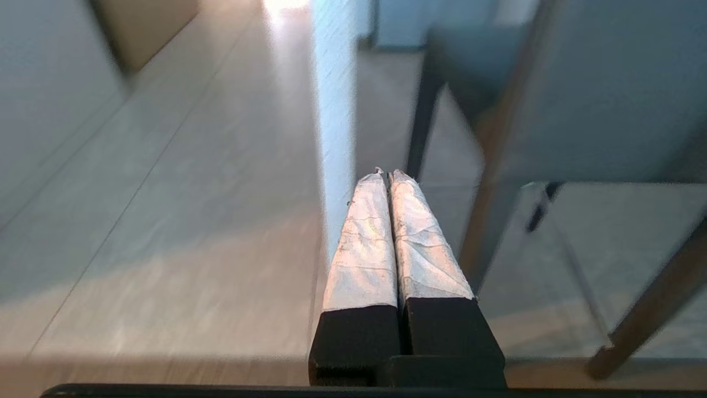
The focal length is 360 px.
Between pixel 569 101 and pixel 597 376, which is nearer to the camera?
pixel 569 101

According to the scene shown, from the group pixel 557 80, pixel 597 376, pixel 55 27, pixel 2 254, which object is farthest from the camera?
pixel 55 27

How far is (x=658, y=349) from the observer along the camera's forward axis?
0.808m

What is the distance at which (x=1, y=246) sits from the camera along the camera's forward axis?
1.002 meters

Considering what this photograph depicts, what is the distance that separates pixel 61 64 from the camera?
1250mm

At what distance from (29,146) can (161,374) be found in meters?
0.911

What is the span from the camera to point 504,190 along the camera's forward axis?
39.8 cm

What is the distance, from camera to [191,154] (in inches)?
51.54

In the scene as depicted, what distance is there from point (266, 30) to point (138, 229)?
155.1 centimetres

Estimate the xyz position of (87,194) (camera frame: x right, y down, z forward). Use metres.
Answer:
(-0.866, -0.029, 1.153)

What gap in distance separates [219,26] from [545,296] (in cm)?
226.4

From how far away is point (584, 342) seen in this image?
0.820m

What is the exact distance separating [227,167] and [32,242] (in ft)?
1.921

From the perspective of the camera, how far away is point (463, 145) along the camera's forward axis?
137.8 centimetres

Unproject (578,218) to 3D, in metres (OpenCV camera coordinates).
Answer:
(0.688, 0.044, 1.094)

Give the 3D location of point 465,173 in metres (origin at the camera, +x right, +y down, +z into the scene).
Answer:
(0.386, -0.104, 1.251)

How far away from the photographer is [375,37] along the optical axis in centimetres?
200.1

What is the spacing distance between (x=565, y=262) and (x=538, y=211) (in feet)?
0.504

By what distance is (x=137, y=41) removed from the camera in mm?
1797

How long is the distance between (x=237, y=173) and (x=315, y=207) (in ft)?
1.055

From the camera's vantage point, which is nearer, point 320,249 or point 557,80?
point 557,80

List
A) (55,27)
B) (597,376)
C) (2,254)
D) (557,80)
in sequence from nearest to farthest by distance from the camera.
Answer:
1. (557,80)
2. (597,376)
3. (2,254)
4. (55,27)

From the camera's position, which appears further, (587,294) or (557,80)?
(587,294)
